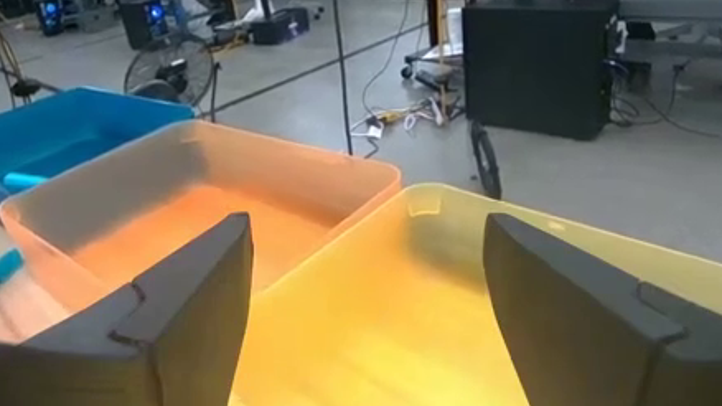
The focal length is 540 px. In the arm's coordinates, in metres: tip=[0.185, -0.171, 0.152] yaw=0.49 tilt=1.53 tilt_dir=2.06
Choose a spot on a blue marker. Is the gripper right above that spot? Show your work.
Blue marker: at (5, 266)
Where the gripper would land: below the picture
Gap right in the picture ~ -0.292 m
Gap up in the picture ~ 0.268 m
Picture right, in the arm's axes = (cos(yaw), sin(yaw)) = (cos(0.49), sin(0.49)) = (0.882, 0.471)
Picture up, in the arm's axes = (-sin(yaw), cos(yaw)) = (-0.471, 0.882)
Move = gap right * picture right + gap up * picture up = -0.292 * (0.882, 0.471) + 0.268 * (-0.471, 0.882) = (-0.384, 0.099) m
Target = tip + move = (0.185, -0.171) + (-0.384, 0.099) = (-0.199, -0.072) m
Distance to move = sqrt((-0.384)**2 + 0.099**2) = 0.397 m
Lined up (within 0.02 m)? 0.397 >= 0.02, so no
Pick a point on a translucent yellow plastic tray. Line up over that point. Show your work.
Translucent yellow plastic tray: at (376, 358)
Where the gripper would land: below the picture
Gap right in the picture ~ 0.000 m
Gap up in the picture ~ 0.135 m
Picture right, in the arm's axes = (cos(yaw), sin(yaw)) = (cos(0.49), sin(0.49)) = (0.882, 0.471)
Picture up, in the arm's axes = (-sin(yaw), cos(yaw)) = (-0.471, 0.882)
Move = gap right * picture right + gap up * picture up = 0.000 * (0.882, 0.471) + 0.135 * (-0.471, 0.882) = (-0.064, 0.119) m
Target = tip + move = (0.185, -0.171) + (-0.064, 0.119) = (0.121, -0.052) m
Distance to move = sqrt((-0.064)**2 + 0.119**2) = 0.135 m
Lined up to begin with (within 0.02 m)? 0.135 >= 0.02, so no
